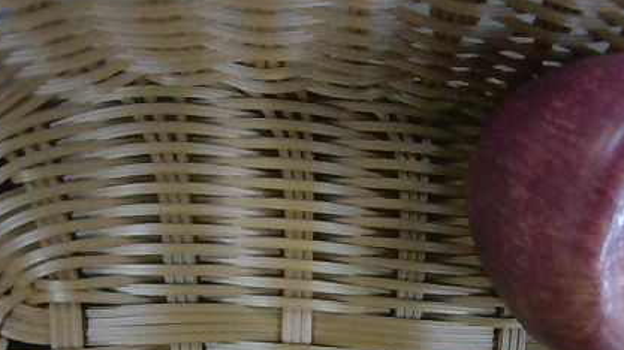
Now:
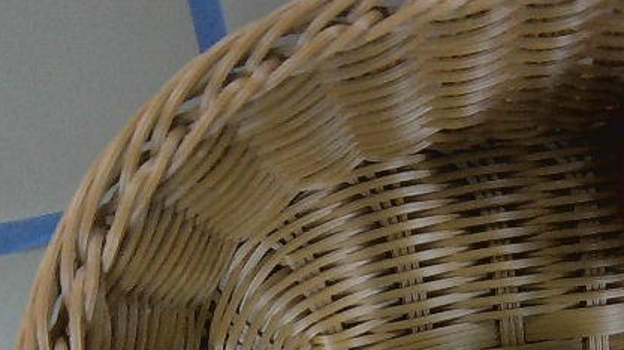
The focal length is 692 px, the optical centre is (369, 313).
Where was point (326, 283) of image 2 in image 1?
[68, 216]
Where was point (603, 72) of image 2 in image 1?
[444, 29]
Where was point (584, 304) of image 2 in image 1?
[393, 313]
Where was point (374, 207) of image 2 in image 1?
[147, 136]
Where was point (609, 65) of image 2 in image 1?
[450, 20]
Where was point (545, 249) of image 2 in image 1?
[356, 236]
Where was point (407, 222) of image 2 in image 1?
[187, 164]
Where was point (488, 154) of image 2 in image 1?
[305, 109]
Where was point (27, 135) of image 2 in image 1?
out of view
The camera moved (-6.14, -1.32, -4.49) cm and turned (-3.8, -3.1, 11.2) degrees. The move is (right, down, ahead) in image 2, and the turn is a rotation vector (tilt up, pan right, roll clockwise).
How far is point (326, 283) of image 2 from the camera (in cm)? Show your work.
In image 1: (68, 216)
Lens distortion: small
Corrected for the turn = (68, 216) rotated by (3.8, 3.1, -11.2) degrees = (92, 228)
Disparity in x = 92 - 326 = -234 px
Pixels from centre = 92 - 369 = -277 px
Depth = (focal length * move right - pixels from centre * move ahead) / disparity = (692 * (-6.14) - (-277) * (-4.49)) / (-234) = (-4248.88 - 1243.73) / (-234) = -5492.61 / (-234) = 23.5 cm
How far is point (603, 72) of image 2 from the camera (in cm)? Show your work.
In image 1: (444, 29)
Lens distortion: small
Corrected for the turn = (444, 29) rotated by (3.8, 3.1, -11.2) degrees = (421, -41)
Disparity in x = 421 - 603 = -182 px
Pixels from centre = 421 - 369 = 52 px
Depth = (focal length * move right - pixels from centre * move ahead) / disparity = (692 * (-6.14) - 52 * (-4.49)) / (-182) = (-4248.88 - (-233.48)) / (-182) = -4015.4 / (-182) = 22.1 cm
